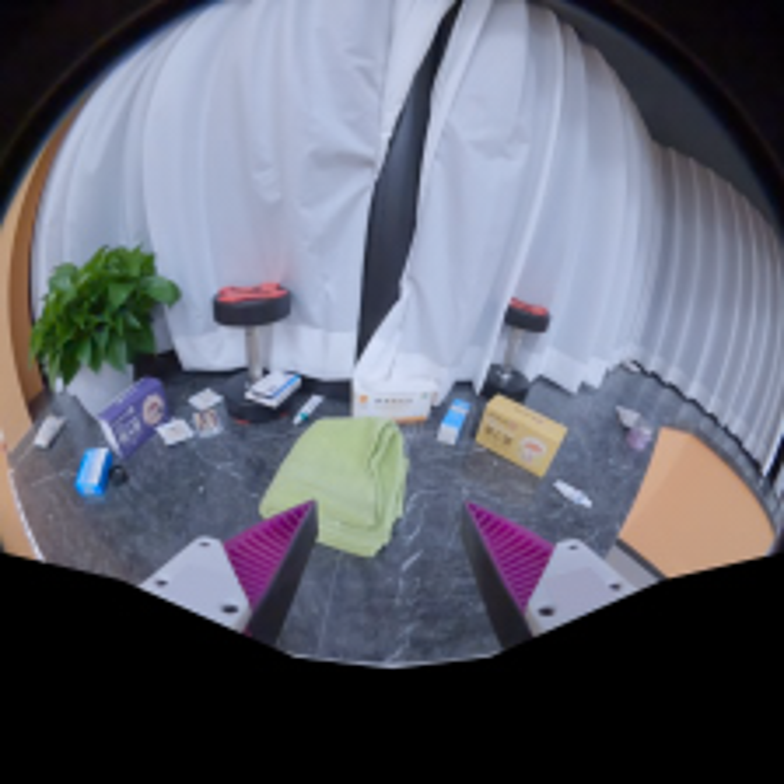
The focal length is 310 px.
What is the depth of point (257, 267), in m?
0.551
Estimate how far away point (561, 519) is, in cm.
45.7
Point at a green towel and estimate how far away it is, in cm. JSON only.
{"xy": [355, 470], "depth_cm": 44.5}
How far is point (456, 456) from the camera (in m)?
0.595
